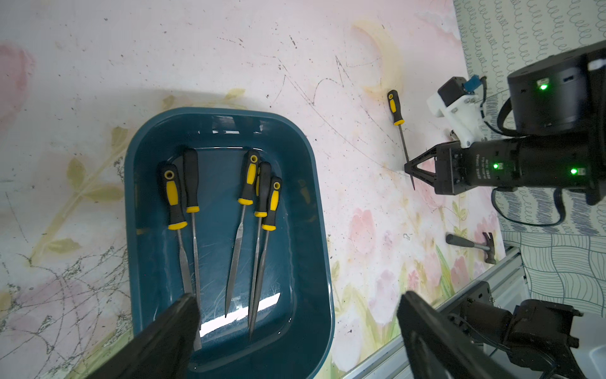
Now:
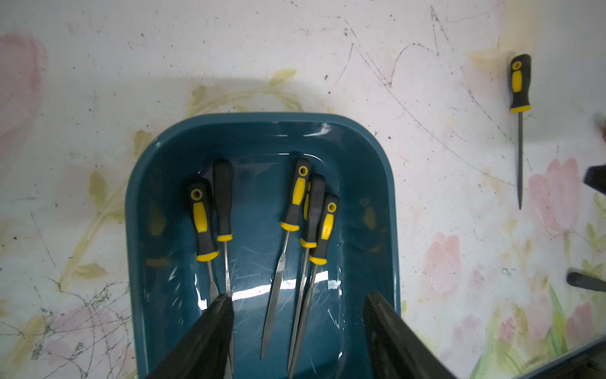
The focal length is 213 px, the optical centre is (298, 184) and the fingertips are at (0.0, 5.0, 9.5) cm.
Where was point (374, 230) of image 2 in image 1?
[309, 204]
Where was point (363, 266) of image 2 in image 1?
[303, 233]
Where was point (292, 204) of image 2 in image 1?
[246, 183]
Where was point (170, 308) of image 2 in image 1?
[147, 270]
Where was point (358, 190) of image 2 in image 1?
[295, 174]
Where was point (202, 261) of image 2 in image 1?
[173, 230]
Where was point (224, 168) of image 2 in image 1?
[192, 154]
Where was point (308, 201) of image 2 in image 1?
[259, 182]
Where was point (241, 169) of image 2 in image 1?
[204, 158]
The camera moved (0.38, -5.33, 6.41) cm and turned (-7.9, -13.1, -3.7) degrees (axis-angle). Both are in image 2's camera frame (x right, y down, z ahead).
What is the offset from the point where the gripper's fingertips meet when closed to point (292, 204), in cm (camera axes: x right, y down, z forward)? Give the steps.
Same point in image 1: (246, 183)
Lens distortion: small
Corrected for the turn = (246, 183) rotated by (7.9, 13.1, 3.7) degrees = (297, 152)
Parallax in y = 152 - 204 = -52 px
Pixels from centre = 152 - 184 = -32 px
Depth = (focal length * move down - pixels from centre * move ahead) / parallax = (213 * (-5.33) - (-32) * 6.41) / (-52) = (-1135.29 - (-205.12)) / (-52) = -930.17 / (-52) = 17.9 cm
Right of the camera ≈ -0.5 cm
Down from the camera ≈ 1.5 cm
Offset = (right, down, depth) - fingertips = (-0.5, 1.5, 17.9) - (0.0, 5.0, 9.5) = (-0.5, -3.5, 8.4) cm
Between the fingers? no
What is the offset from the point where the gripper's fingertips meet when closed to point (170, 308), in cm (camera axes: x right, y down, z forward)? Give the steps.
Same point in image 1: (147, 270)
Lens distortion: small
Corrected for the turn = (147, 270) rotated by (7.9, 13.1, 3.7) degrees = (212, 223)
Parallax in y = 223 - 308 = -85 px
Pixels from centre = 223 - 184 = 39 px
Depth = (focal length * move down - pixels from centre * move ahead) / parallax = (213 * (-5.33) - 39 * 6.41) / (-85) = (-1135.29 - 249.99) / (-85) = -1385.28 / (-85) = 16.3 cm
Right of the camera ≈ -9.8 cm
Down from the camera ≈ 8.9 cm
Offset = (right, down, depth) - fingertips = (-9.8, 8.9, 16.3) - (0.0, 5.0, 9.5) = (-9.8, 3.9, 6.8) cm
Between the fingers? no
